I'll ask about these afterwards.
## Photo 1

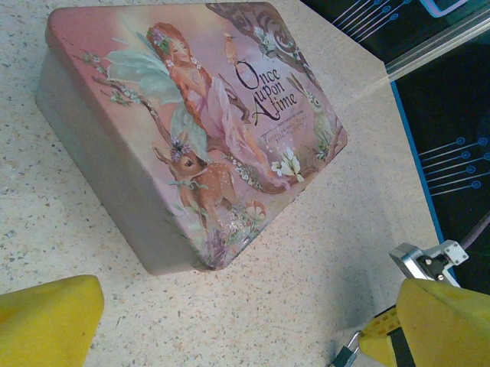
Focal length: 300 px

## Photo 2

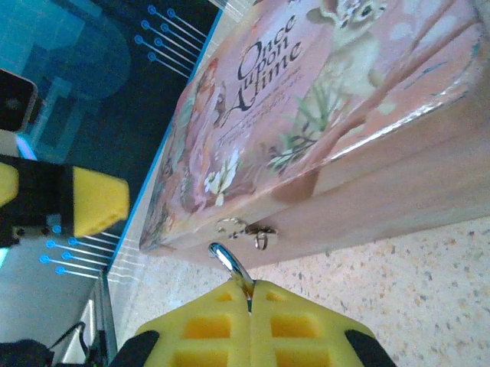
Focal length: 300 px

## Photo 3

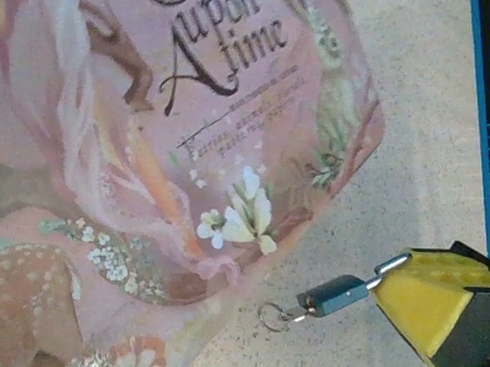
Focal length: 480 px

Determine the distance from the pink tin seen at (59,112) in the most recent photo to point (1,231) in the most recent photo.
about 1.3 inches
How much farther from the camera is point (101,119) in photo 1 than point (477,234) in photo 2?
1.5 inches
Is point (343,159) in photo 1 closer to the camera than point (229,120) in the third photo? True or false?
false
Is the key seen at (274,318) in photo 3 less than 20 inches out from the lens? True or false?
true
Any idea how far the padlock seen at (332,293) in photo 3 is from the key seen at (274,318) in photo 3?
about 4.2 inches
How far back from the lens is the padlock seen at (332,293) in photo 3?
about 8.1 inches
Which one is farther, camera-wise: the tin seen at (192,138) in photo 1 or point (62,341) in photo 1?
the tin seen at (192,138) in photo 1
